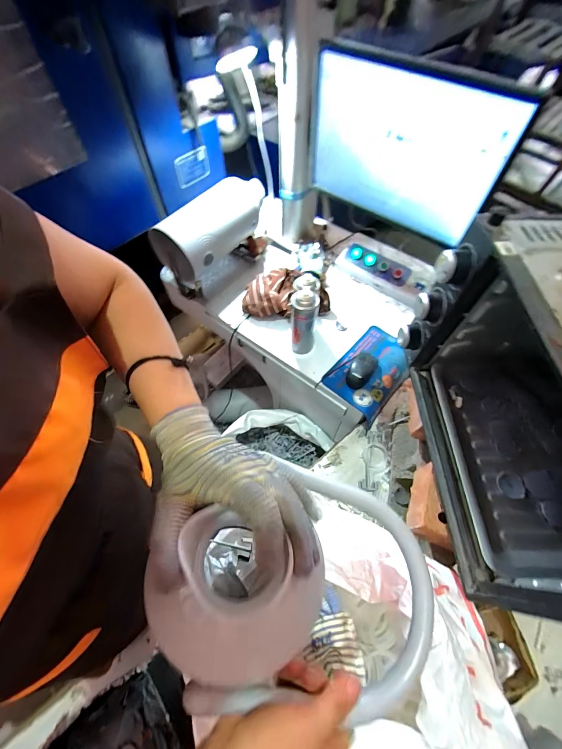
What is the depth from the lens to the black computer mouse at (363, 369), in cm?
82.4
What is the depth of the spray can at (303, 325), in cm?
80.3
